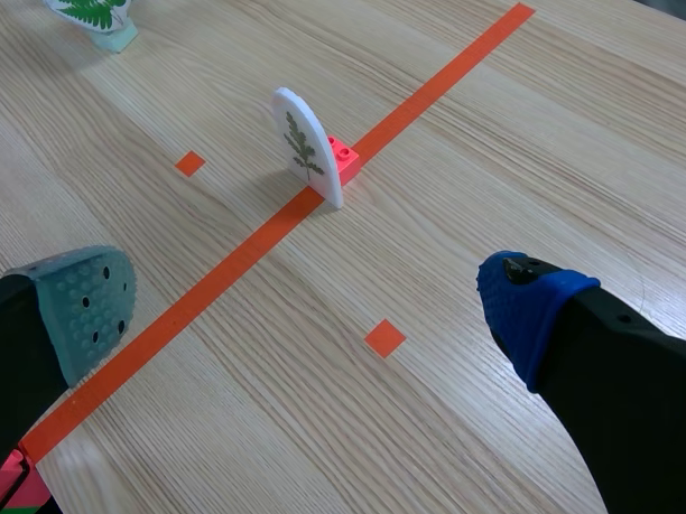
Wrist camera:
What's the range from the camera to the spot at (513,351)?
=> 3.9 inches
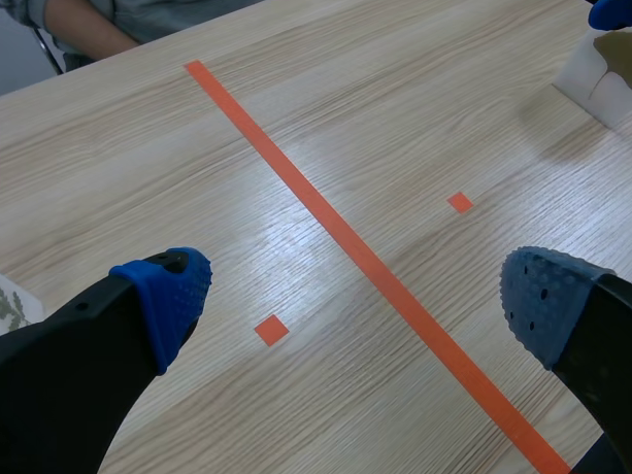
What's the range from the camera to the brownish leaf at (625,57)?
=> 16.2 inches
